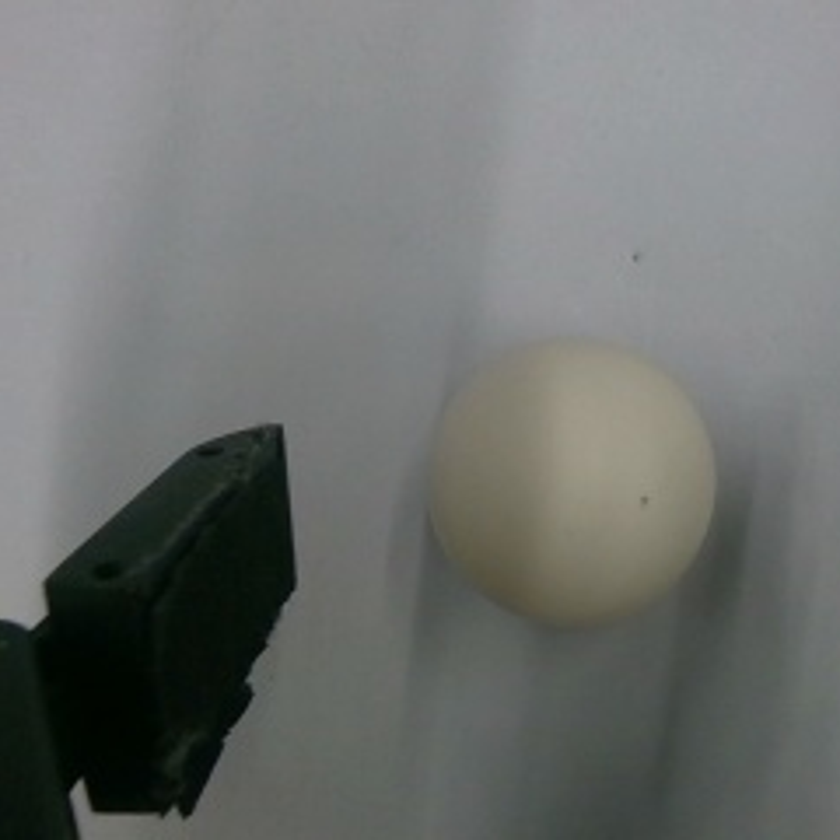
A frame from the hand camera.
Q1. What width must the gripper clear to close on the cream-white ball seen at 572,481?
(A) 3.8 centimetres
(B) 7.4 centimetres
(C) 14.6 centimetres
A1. A

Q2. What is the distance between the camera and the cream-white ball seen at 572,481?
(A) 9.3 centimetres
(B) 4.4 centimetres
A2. A

